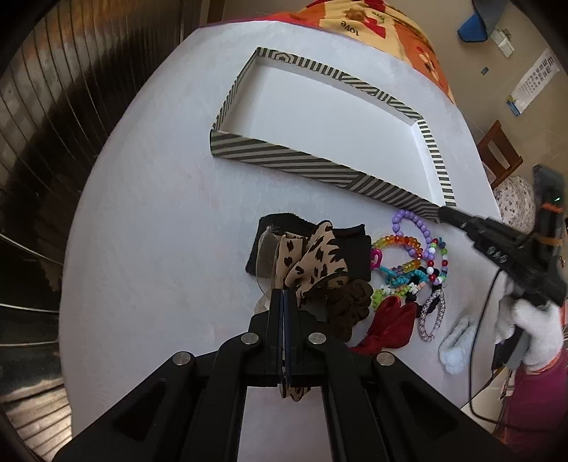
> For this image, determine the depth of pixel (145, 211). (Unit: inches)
6.4 inches
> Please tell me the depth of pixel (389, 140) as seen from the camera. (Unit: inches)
11.5 inches
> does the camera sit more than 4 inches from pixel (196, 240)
Yes
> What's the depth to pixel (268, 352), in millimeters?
74 millimeters
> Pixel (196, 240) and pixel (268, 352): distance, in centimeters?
12.3 centimeters
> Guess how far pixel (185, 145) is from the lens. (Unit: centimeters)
19.3 centimeters
